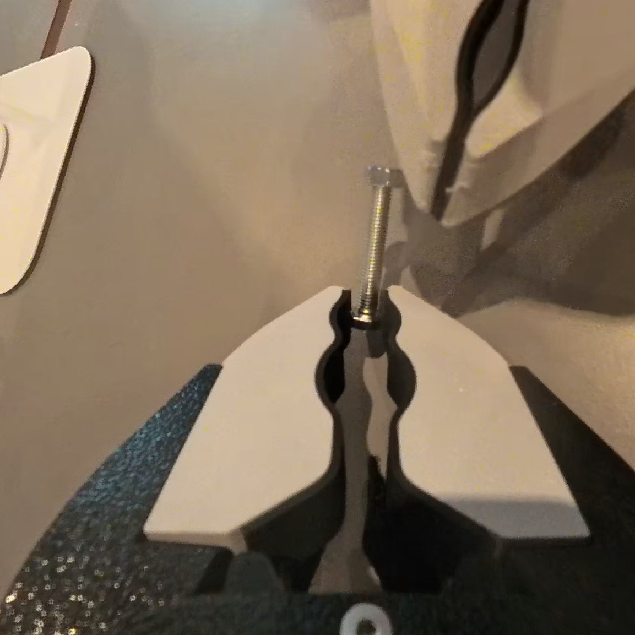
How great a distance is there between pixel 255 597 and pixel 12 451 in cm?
24.7

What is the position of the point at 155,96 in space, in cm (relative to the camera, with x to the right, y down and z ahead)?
(-8.6, -12.0, 25.5)

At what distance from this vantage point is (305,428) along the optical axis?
8.1 cm

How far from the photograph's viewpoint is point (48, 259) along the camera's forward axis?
27.6 cm

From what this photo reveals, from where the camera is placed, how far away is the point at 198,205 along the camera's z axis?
0.698 ft

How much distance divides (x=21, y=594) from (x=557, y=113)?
0.108 meters

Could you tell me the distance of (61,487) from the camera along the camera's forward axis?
0.219 meters

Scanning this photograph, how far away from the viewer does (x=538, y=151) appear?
0.268 ft

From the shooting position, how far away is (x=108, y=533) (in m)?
0.066

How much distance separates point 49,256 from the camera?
27.6cm

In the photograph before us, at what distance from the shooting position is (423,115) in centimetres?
8.5

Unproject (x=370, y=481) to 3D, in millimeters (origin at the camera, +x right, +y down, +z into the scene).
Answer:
(18, 51, 135)

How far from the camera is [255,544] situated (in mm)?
65

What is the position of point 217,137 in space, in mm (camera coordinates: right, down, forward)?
(-45, -85, 217)
